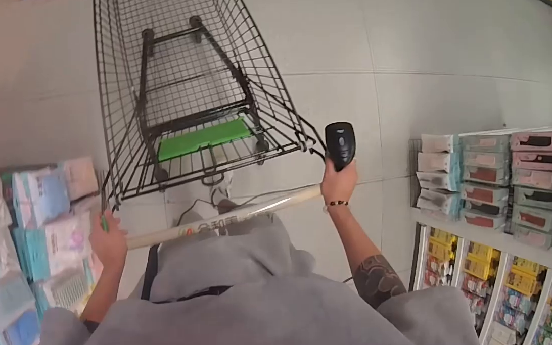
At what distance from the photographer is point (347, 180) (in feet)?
2.114

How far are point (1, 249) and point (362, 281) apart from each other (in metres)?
0.752

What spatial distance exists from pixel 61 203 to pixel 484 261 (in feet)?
6.001

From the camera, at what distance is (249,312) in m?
0.369

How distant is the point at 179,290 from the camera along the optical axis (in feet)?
1.595

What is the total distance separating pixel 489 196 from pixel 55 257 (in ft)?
5.243

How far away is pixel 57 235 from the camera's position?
0.704 metres

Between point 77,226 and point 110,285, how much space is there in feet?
1.411

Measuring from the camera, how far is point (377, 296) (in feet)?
1.529

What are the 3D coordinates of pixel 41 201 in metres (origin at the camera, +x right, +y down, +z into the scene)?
(-0.617, 0.095, 0.665)

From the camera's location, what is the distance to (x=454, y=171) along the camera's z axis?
4.485ft

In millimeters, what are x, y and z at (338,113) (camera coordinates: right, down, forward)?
(376, -334, 1806)

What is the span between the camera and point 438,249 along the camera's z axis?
1634 mm

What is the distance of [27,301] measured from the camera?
551 millimetres

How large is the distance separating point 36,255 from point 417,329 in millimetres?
860

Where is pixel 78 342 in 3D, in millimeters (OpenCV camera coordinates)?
(-218, 215, 279)

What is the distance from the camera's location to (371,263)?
0.512 metres
